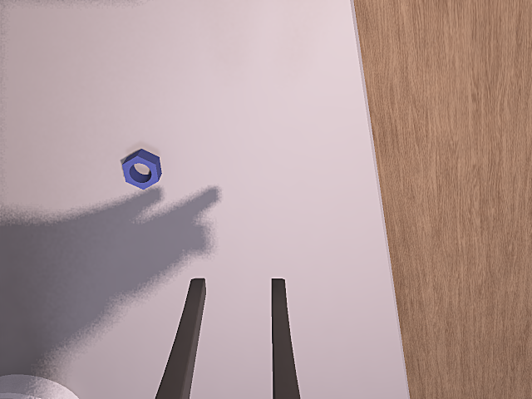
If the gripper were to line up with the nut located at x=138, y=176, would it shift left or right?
Left.
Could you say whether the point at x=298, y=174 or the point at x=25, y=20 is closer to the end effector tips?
The point at x=298, y=174.
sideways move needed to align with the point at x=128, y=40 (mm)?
Left: 60 mm.
